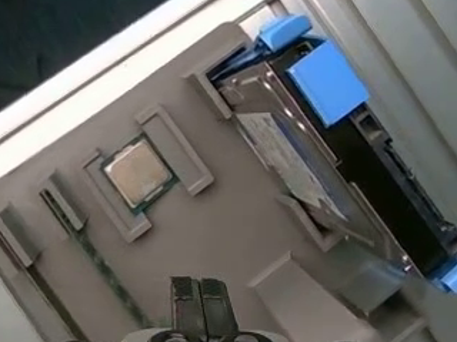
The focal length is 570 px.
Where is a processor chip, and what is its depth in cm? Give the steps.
Location: (136, 170)
Opposite edges: (120, 149), (155, 195)
Size in pixels = sqrt((155 - 120)^2 + (195 - 149)^2) = 58 px
Physical size ≈ 3.5 cm
Distance = focal length * physical size / size in pixels = 570 * 3.5 / 58 = 34.4 cm
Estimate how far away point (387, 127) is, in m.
0.366
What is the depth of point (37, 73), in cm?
116.7
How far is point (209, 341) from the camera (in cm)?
12.2
